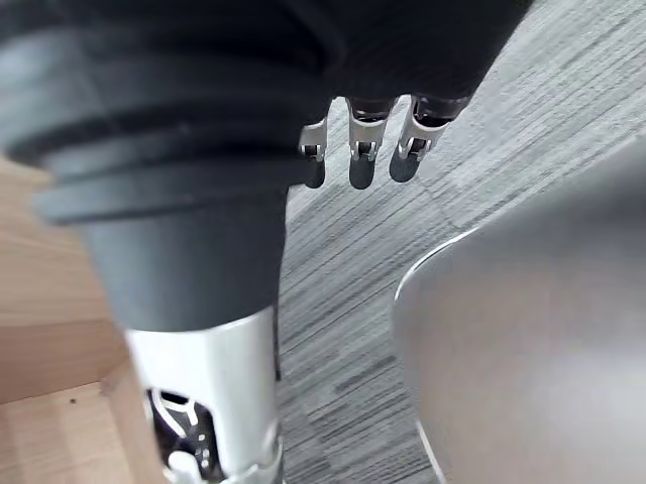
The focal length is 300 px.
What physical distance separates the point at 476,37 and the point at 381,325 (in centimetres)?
58.7

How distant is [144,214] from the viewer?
0.04 metres

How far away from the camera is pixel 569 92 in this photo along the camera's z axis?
20.43 inches

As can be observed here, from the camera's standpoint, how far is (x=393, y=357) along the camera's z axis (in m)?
0.60

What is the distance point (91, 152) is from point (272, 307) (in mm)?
39

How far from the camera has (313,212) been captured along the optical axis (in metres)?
0.69

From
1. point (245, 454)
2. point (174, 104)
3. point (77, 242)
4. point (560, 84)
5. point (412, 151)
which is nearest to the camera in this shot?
point (174, 104)

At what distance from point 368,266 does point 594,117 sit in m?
0.46

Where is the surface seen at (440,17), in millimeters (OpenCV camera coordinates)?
(23, -43, 55)

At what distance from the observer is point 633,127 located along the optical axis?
1.581ft

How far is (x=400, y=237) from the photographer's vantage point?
0.61 metres

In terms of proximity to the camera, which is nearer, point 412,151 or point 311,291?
point 412,151

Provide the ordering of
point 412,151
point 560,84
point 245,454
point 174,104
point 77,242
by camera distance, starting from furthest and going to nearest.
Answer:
point 560,84 > point 77,242 > point 412,151 > point 245,454 > point 174,104

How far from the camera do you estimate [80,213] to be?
0.04 m

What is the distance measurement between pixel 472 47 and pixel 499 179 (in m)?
0.58

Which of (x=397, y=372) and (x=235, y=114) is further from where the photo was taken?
(x=397, y=372)

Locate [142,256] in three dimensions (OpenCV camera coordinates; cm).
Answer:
(-2.6, 0.0, 4.7)

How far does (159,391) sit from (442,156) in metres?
0.64

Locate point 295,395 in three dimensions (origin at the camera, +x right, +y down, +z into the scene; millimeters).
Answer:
(-40, 313, 667)

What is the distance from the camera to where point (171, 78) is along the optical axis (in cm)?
3.9

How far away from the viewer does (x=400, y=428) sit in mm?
579

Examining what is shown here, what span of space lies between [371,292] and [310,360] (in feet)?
0.66
